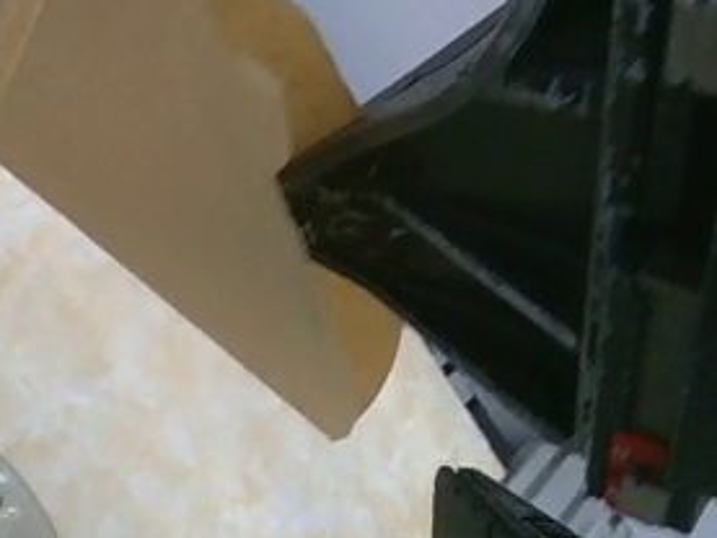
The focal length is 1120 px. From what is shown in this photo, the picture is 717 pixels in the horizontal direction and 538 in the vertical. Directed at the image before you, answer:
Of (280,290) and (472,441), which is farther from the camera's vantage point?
(472,441)

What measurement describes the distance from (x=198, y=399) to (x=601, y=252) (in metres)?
0.442

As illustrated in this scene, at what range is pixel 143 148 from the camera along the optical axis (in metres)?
0.209

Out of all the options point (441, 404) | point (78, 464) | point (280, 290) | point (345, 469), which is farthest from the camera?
point (441, 404)

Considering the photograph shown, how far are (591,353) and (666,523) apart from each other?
0.028 metres

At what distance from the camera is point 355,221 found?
199mm

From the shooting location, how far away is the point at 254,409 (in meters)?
0.596

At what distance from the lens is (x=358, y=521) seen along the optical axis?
0.617 metres

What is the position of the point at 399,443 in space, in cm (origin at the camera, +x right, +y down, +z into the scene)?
(2.2, 10.5, 67.6)

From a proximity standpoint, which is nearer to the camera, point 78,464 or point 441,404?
point 78,464

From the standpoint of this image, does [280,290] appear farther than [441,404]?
No

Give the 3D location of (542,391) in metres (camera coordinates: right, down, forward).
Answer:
(0.028, 0.020, 0.184)

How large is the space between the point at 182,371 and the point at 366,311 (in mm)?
366

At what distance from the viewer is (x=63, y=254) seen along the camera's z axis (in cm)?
54.7

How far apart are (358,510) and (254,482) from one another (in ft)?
0.244

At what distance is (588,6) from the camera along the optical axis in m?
0.141

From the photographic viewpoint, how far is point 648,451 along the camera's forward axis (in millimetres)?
161

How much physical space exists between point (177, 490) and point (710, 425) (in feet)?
1.364

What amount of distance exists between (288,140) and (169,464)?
0.368 metres

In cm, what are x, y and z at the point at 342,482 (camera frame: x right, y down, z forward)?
(-1.0, 11.9, 62.1)

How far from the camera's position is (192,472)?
0.545 meters

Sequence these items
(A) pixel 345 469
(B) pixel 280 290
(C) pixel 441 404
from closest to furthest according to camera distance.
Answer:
(B) pixel 280 290
(A) pixel 345 469
(C) pixel 441 404

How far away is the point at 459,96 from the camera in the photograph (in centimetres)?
16.0
